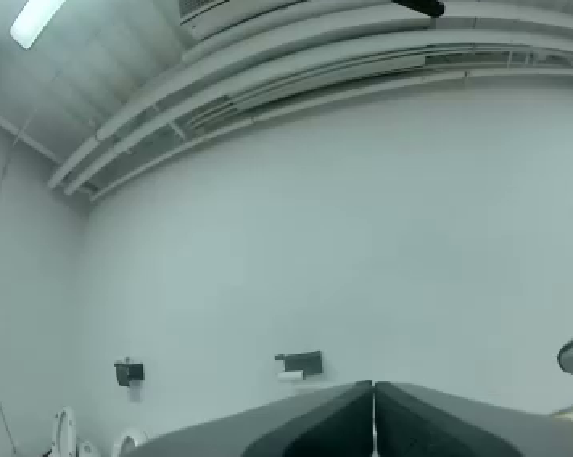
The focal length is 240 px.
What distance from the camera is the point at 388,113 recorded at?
1.376 metres

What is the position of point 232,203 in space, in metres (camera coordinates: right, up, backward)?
(-0.327, 0.151, -1.555)

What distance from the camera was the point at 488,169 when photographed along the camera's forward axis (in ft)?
3.134

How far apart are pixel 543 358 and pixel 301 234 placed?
1.256 m

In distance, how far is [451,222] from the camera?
93.4 cm

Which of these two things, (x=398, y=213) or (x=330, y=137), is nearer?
(x=398, y=213)

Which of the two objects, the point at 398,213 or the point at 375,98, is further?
the point at 375,98

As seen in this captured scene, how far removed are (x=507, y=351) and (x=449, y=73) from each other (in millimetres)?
1669

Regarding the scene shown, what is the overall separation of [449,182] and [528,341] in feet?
2.764

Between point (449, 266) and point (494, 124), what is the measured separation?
3.164 feet

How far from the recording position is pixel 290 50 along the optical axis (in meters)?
1.397

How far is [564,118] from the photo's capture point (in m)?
0.844

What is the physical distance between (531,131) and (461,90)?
0.538 meters

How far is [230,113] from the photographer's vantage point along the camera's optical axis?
1851 millimetres

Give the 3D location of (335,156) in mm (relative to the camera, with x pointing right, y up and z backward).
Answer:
(264, 416, -1379)

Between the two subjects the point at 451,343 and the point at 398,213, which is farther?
the point at 398,213

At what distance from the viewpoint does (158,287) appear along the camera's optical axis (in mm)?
1569

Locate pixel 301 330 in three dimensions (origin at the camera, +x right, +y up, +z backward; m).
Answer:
(0.051, -0.452, -1.041)

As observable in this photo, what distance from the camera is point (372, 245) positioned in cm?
105.8

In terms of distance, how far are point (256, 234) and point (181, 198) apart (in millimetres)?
783

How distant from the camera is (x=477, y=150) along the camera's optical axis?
102.5 cm
